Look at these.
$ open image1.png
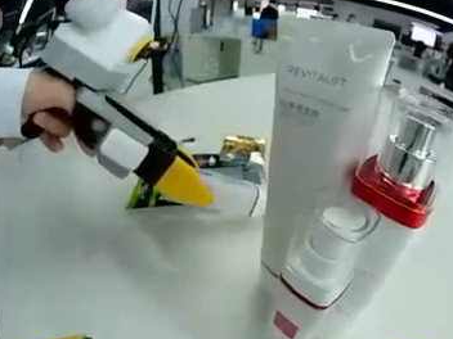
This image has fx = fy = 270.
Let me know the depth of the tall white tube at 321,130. Roughly 5 inches.
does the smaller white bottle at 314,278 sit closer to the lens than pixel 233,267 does yes
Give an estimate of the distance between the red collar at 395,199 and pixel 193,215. Just about 8 inches.
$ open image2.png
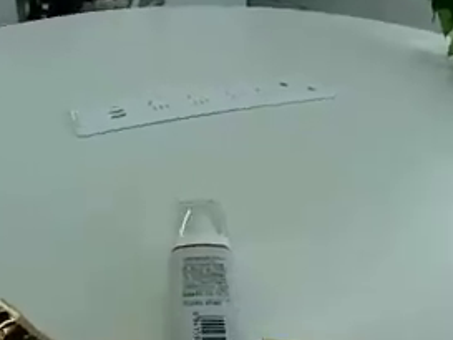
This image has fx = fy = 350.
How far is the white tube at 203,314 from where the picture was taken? The white tube at 203,314 sits about 4 inches away.
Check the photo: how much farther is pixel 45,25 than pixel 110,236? by 17 inches
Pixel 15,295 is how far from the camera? The camera is 6 inches from pixel 15,295.
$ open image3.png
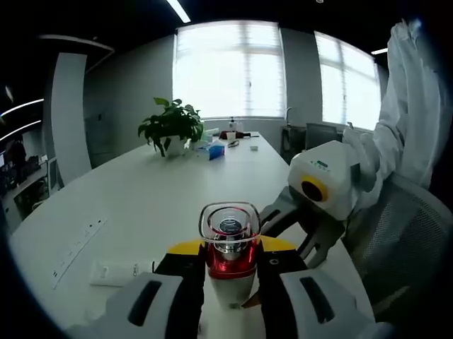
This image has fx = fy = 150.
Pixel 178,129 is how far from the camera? 30 inches from the camera.
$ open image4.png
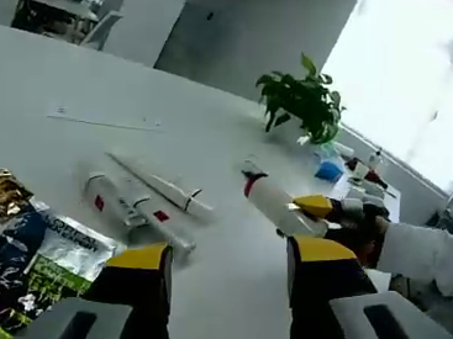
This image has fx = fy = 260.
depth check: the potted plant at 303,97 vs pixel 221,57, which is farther Pixel 221,57, I'd say.
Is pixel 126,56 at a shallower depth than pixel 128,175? no
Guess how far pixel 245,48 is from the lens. The depth is 117 inches.
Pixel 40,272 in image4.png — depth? About 7 inches.
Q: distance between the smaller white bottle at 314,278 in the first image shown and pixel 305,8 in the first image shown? My estimate is 225 inches.
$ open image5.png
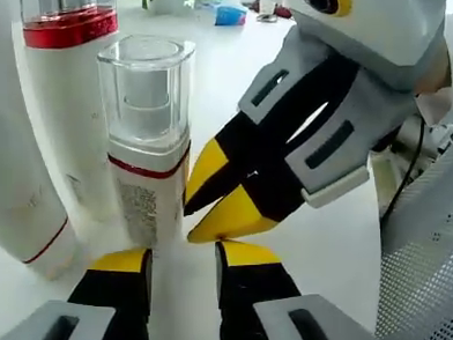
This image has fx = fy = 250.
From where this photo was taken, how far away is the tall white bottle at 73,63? It's about 3 inches away.
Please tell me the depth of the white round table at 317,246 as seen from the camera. Close to 7 inches.
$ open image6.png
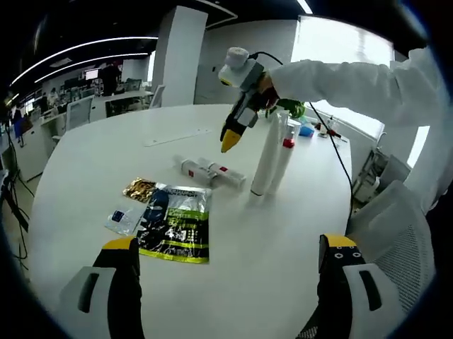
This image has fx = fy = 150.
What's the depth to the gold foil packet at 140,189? Approximately 11 inches.
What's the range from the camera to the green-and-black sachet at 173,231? 8 inches from the camera.
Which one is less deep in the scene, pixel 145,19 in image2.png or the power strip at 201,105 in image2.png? The power strip at 201,105 in image2.png is nearer.
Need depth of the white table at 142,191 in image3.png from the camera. The camera is 18 inches from the white table at 142,191 in image3.png.
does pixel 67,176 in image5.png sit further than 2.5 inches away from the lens yes
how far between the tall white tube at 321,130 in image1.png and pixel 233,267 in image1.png They're about 6 inches apart.
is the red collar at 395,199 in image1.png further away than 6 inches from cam no
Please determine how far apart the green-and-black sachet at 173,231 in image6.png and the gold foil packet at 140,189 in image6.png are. Around 5 inches.
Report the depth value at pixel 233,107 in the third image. Pixel 233,107 in the third image sits about 87 inches away.
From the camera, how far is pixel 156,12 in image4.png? About 101 inches from the camera.
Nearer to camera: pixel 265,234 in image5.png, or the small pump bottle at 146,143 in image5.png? The small pump bottle at 146,143 in image5.png is closer to the camera.
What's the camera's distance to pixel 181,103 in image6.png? Around 108 inches.
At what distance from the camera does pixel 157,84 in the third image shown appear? Roughly 81 inches.
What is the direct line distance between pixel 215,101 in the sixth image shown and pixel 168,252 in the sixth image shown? That's roughly 136 inches.
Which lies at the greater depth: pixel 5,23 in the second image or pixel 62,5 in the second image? It would be pixel 62,5 in the second image.
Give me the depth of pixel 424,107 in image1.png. Roughly 3 inches from the viewpoint.
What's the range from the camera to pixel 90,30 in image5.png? It's roughly 3 inches from the lens.
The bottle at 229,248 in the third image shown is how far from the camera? The bottle at 229,248 in the third image shown sits about 3 inches away.
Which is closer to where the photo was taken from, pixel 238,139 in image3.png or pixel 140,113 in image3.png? Looks like pixel 238,139 in image3.png.
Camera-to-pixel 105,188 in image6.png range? 10 inches.
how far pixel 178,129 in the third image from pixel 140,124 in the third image Close to 85 inches.
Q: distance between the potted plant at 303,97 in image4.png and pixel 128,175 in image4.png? Roughly 30 inches in a straight line.
